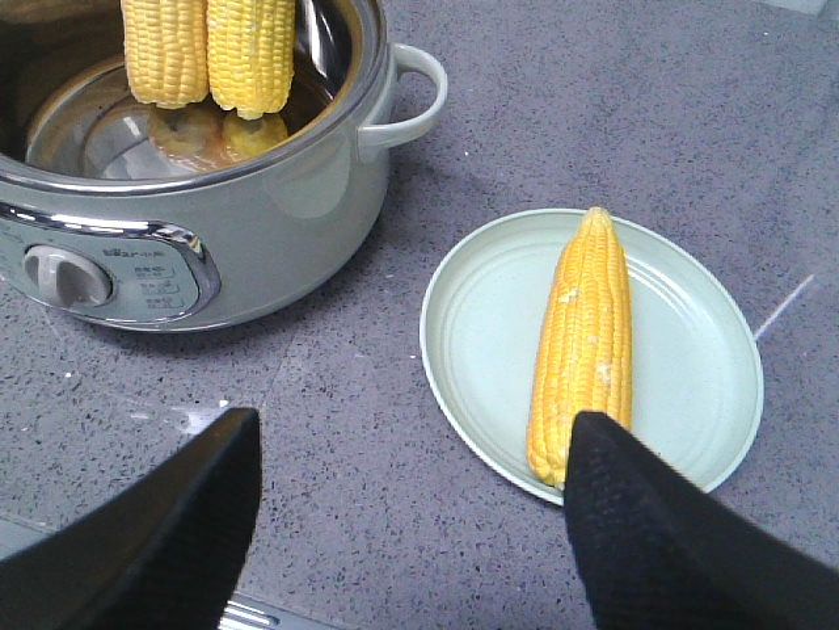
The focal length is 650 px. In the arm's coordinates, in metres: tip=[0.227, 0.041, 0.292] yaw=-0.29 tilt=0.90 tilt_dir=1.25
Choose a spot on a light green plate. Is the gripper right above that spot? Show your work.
Light green plate: at (698, 406)
Going straight down, the gripper lands at: (386, 601)
Error right in the image ≈ 0.174 m
Error up in the image ≈ 0.103 m
Image right, in the arm's axes = (cos(yaw), sin(yaw)) = (cos(-0.29), sin(-0.29)) = (0.958, -0.286)
Image up, in the arm's axes = (-sin(yaw), cos(yaw)) = (0.286, 0.958)
Move = error right * image right + error up * image up = 0.174 * (0.958, -0.286) + 0.103 * (0.286, 0.958) = (0.196, 0.049) m
New position = tip + move = (0.227, 0.041) + (0.196, 0.049) = (0.423, 0.090) m
Distance to move = sqrt(0.196^2 + 0.049^2) = 0.202 m
Lined up (within 0.02 m)? 0.202 >= 0.02, so no
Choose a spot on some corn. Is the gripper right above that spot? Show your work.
Corn: at (584, 361)
Going straight down, the gripper lands at: (386, 601)
Error right in the image ≈ 0.099 m
Error up in the image ≈ 0.111 m
Image right, in the arm's axes = (cos(yaw), sin(yaw)) = (cos(-0.29), sin(-0.29)) = (0.958, -0.286)
Image up, in the arm's axes = (-sin(yaw), cos(yaw)) = (0.286, 0.958)
Move = error right * image right + error up * image up = 0.099 * (0.958, -0.286) + 0.111 * (0.286, 0.958) = (0.127, 0.078) m
New position = tip + move = (0.227, 0.041) + (0.127, 0.078) = (0.354, 0.119) m
Distance to move = sqrt(0.127^2 + 0.078^2) = 0.149 m
Lined up (within 0.02 m)? 0.149 >= 0.02, so no
